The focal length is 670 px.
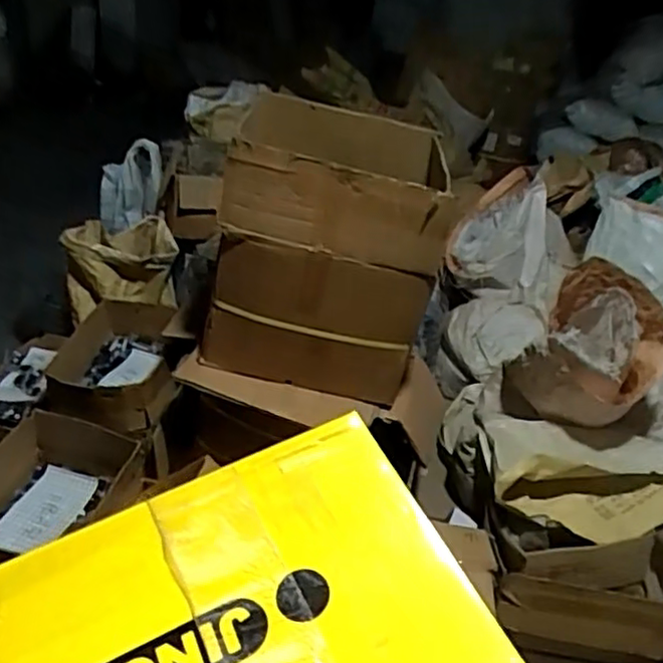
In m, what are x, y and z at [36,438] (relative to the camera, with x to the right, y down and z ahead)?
(-0.611, 0.222, 1.401)

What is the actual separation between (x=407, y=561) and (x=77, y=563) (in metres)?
0.13

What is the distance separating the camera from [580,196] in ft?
7.67

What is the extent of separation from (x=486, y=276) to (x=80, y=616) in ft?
6.19

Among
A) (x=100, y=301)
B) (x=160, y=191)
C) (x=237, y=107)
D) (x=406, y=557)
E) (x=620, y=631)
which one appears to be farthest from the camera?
(x=237, y=107)

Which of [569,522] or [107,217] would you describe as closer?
[569,522]

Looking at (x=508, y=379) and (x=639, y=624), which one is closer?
(x=639, y=624)

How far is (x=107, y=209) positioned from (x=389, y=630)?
197.5 cm

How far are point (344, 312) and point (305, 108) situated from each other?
1.344 feet

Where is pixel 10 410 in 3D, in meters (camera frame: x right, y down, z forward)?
(-0.705, 0.173, 1.487)

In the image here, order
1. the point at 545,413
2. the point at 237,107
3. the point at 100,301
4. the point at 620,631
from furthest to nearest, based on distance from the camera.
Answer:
the point at 237,107
the point at 100,301
the point at 545,413
the point at 620,631

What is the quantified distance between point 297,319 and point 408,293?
0.21 meters

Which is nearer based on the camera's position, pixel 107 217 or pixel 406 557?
pixel 406 557

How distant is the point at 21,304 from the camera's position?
80.79 inches

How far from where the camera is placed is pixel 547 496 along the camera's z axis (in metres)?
1.45

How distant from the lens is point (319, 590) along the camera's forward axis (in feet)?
0.84

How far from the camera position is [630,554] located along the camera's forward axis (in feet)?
4.39

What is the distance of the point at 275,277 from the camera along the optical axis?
1.19 meters

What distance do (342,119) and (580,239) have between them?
1450mm

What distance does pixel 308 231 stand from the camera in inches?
45.13

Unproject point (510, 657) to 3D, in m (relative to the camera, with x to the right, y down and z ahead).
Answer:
(0.062, 0.113, 0.230)

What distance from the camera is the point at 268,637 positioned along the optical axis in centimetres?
24.3

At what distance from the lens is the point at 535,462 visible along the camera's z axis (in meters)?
1.35
